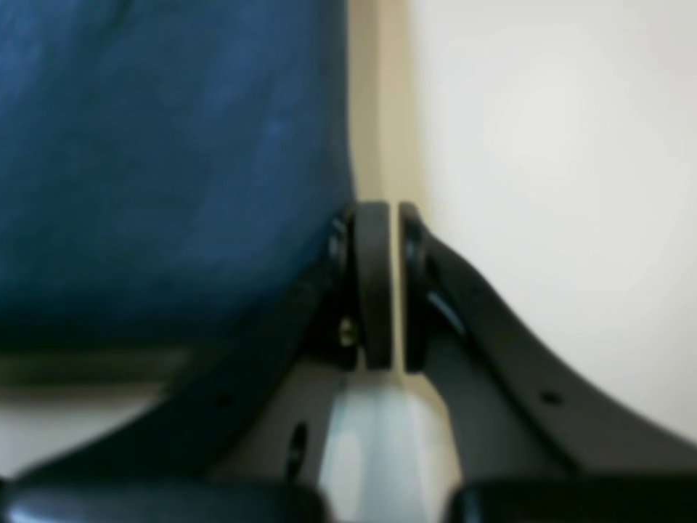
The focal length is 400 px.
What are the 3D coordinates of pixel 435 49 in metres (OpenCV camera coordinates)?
(0.033, -0.078, 0.144)

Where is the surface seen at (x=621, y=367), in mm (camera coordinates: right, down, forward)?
(88, 34, 119)

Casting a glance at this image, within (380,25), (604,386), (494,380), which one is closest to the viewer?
(494,380)

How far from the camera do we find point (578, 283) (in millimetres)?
125

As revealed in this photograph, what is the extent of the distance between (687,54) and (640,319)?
0.323 ft

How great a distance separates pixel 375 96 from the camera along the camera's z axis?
14.5 centimetres

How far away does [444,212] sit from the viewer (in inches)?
5.29

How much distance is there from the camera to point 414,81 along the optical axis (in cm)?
14.3

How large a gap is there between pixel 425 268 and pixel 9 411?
15.2 cm

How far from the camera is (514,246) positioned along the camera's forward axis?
12.9cm

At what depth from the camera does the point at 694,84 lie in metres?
0.128

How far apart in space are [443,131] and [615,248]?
0.071 meters

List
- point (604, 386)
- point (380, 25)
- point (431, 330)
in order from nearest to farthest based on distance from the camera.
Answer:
point (431, 330)
point (604, 386)
point (380, 25)

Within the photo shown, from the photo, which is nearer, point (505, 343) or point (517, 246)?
point (505, 343)

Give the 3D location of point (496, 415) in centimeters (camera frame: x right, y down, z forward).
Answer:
(2.4, 2.5, 6.1)

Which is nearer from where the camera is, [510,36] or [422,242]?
[422,242]

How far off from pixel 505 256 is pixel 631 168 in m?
0.054

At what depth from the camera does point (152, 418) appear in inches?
2.23

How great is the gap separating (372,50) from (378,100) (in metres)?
0.020

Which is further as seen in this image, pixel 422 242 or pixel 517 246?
pixel 517 246

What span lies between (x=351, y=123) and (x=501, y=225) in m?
0.065

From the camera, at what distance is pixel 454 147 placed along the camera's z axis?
13.7 centimetres

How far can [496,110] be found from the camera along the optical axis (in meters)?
0.137
